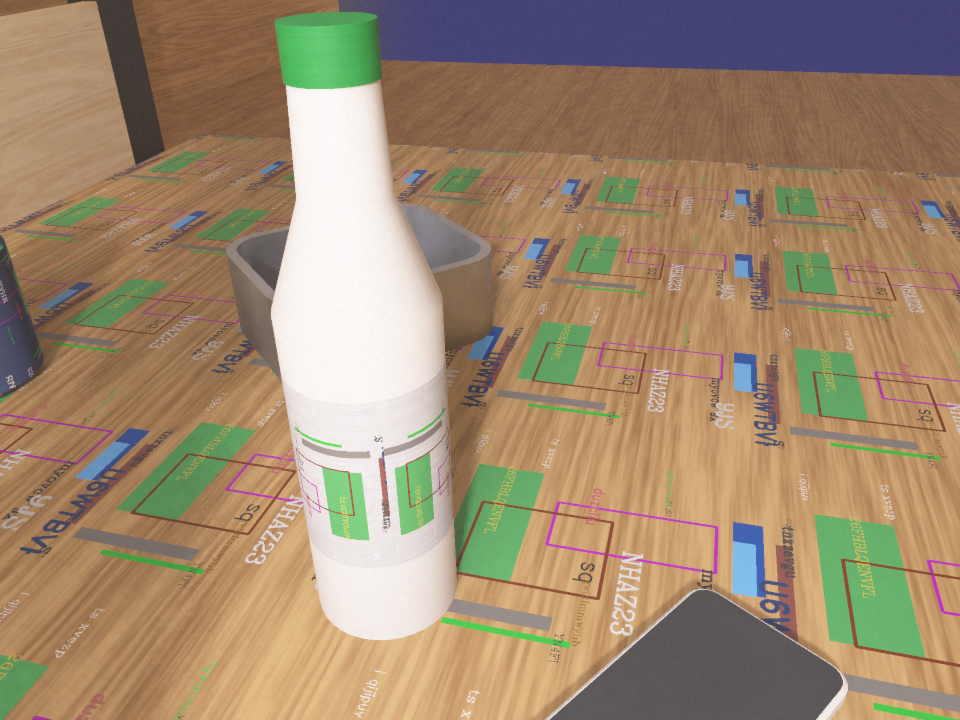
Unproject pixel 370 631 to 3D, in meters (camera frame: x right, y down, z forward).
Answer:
(-0.044, 0.110, 0.327)

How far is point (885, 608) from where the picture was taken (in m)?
0.338

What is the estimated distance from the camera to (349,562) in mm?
310

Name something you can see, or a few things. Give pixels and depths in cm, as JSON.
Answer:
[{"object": "bottle", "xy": [361, 346], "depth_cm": 26.1}]

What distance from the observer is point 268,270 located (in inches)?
22.70

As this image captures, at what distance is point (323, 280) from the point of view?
0.843 feet

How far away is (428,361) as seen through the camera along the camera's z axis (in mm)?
279

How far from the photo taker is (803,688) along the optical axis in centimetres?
29.6

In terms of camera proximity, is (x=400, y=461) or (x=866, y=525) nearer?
(x=400, y=461)

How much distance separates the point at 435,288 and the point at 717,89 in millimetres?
4078

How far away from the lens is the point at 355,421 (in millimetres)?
275

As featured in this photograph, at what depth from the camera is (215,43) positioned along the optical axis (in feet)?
13.796

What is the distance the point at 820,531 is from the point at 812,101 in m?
3.810

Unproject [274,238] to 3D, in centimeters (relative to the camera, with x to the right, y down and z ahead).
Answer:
(-14.4, -8.5, 56.9)

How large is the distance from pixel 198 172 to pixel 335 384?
2.318ft

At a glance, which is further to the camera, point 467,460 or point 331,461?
point 467,460

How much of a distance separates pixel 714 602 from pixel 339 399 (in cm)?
17.8

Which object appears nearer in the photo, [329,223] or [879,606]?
[329,223]
